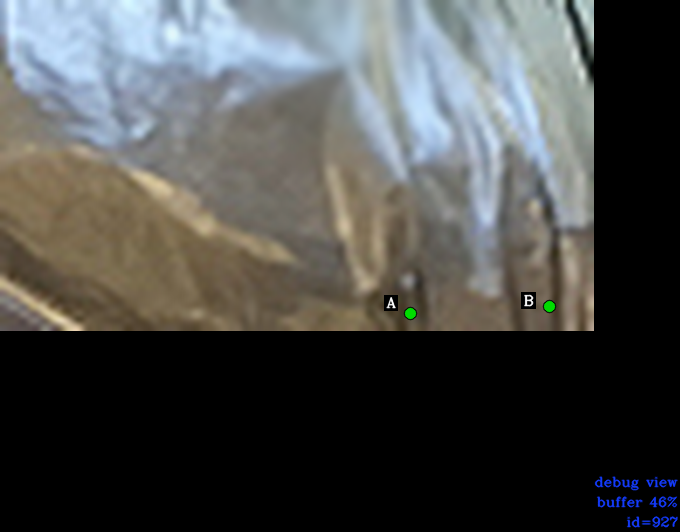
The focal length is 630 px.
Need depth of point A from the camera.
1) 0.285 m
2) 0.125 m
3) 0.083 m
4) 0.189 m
2) 0.125 m

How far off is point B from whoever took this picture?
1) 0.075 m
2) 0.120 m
2) 0.120 m

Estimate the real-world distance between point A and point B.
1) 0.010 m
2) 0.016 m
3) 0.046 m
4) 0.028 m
4) 0.028 m

